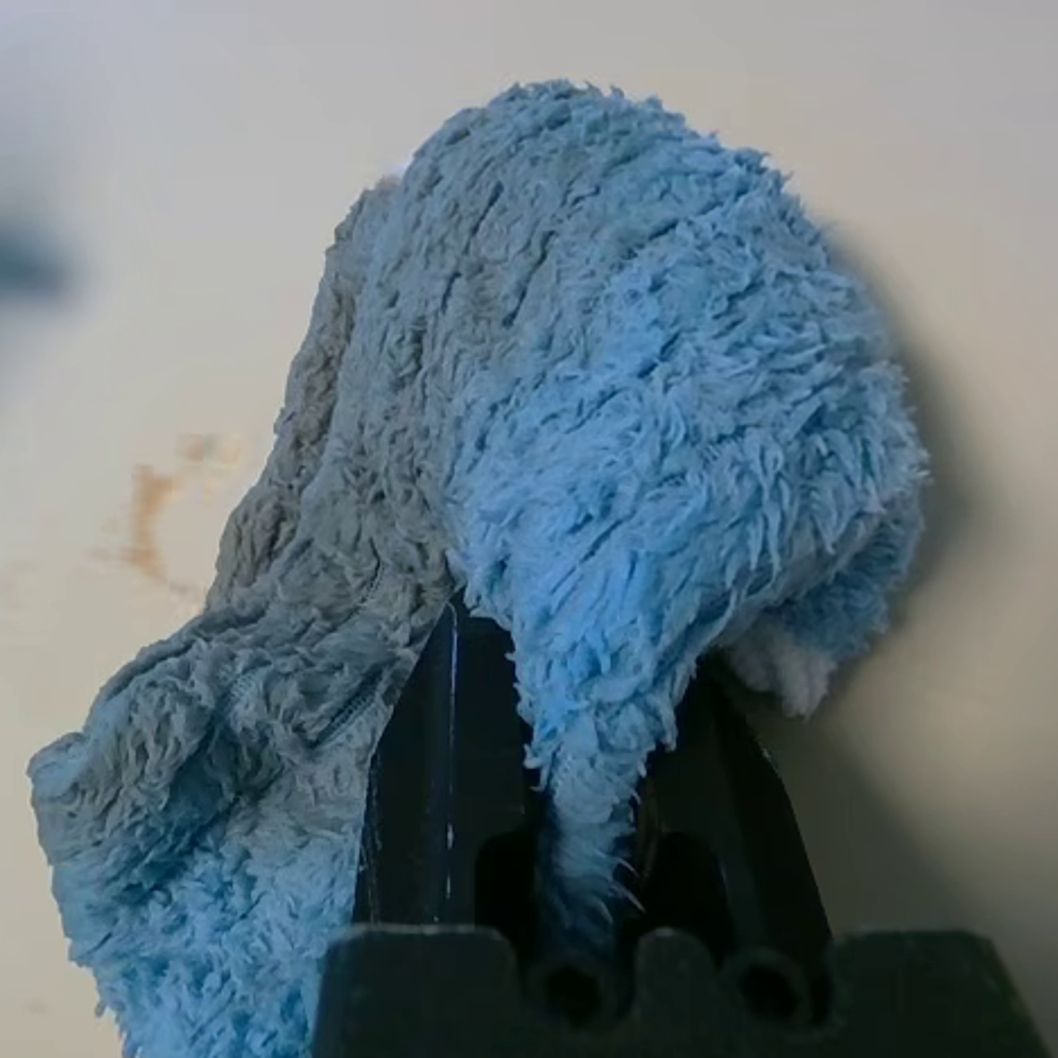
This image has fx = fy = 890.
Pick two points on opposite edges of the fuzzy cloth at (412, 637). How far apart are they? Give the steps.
Actual span ≈ 12.6 cm
Opposite edges: (95, 975), (806, 219)
Span in pixels = √((806 − 95)² + (975 − 219)²) = 1038 px
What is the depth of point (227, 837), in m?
0.12
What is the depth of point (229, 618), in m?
0.13
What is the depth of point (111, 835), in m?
0.11
